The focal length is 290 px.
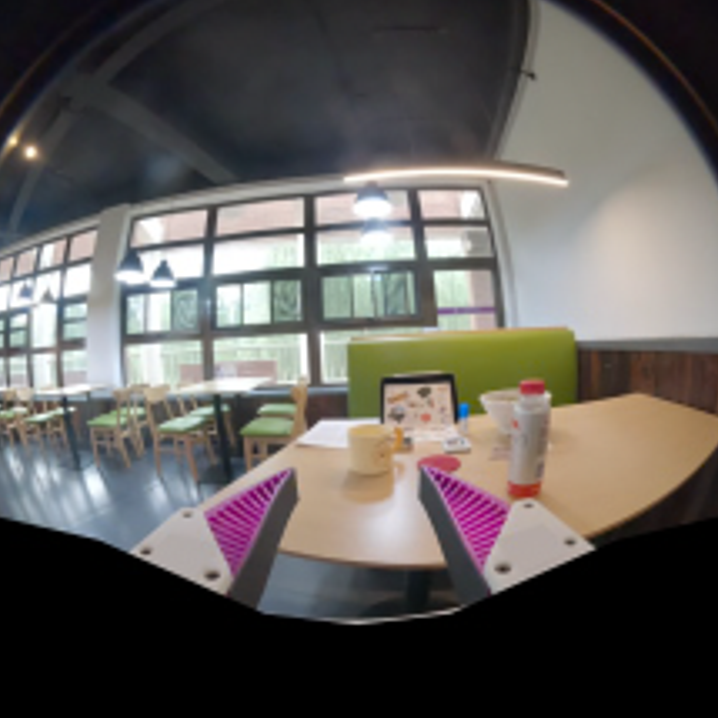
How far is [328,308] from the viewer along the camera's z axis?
10.393 feet

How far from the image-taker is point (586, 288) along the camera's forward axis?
4.150 ft

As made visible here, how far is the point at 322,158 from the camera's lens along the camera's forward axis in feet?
8.992

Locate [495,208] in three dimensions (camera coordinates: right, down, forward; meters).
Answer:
(1.528, -1.678, 2.678)

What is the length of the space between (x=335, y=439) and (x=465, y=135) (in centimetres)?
307.0

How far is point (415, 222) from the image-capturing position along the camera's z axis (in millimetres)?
3051

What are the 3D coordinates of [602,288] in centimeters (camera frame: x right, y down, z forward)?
(128.8, -37.1, 108.5)

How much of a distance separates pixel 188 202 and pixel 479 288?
12.419ft

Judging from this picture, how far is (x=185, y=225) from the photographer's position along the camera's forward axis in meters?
3.073

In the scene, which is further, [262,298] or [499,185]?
[262,298]

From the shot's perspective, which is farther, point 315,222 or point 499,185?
point 315,222

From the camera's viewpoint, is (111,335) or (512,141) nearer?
(512,141)

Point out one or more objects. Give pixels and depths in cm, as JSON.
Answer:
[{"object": "small pale cup", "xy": [372, 449], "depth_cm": 50.1}, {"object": "green booth seat", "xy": [462, 362], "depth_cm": 134.6}, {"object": "light wooden table", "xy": [359, 522], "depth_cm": 34.6}]

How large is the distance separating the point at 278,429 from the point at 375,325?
5.280 ft

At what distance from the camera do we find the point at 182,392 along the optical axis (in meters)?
1.920

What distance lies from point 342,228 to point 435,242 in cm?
107.9

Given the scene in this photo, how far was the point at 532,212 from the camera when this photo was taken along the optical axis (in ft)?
5.872

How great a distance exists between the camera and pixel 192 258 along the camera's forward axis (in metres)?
3.106
